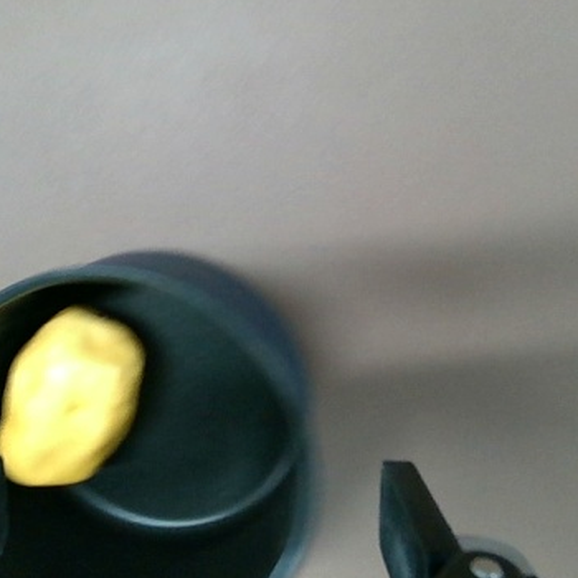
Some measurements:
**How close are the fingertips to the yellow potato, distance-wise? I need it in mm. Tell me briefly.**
About 137 mm from the yellow potato.

